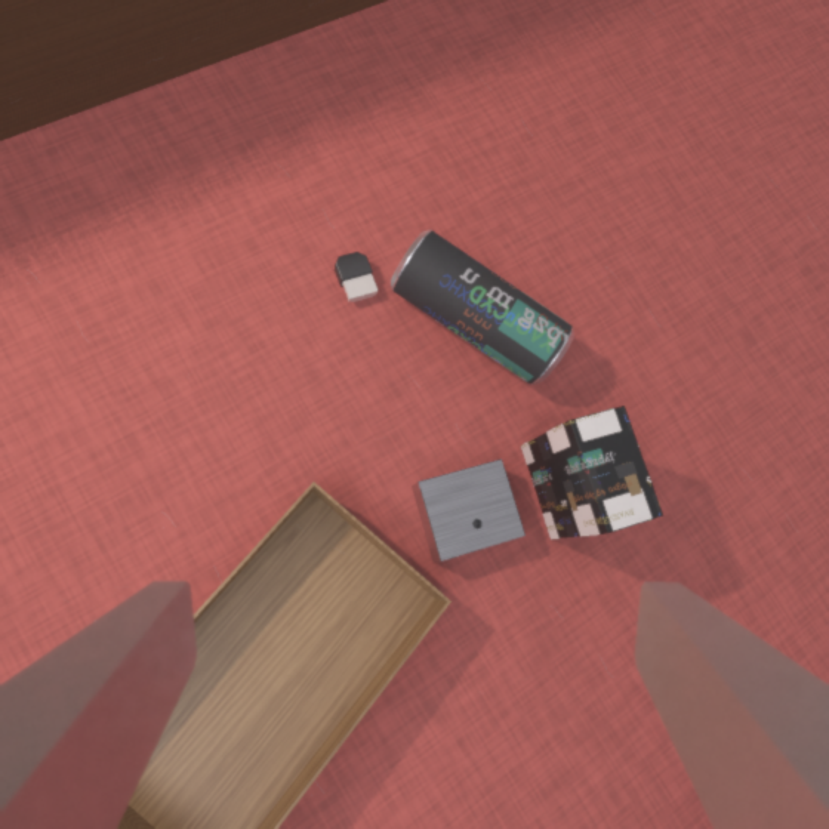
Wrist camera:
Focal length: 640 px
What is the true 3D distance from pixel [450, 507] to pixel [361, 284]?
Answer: 178 mm
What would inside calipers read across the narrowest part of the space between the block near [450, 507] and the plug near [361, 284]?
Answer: 146 mm
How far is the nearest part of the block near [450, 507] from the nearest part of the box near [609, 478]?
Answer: 27 mm
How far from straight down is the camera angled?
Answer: 17°
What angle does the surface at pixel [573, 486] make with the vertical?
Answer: 0°
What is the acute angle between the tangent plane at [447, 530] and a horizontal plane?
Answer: 0°
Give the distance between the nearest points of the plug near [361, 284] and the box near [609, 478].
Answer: 159 mm
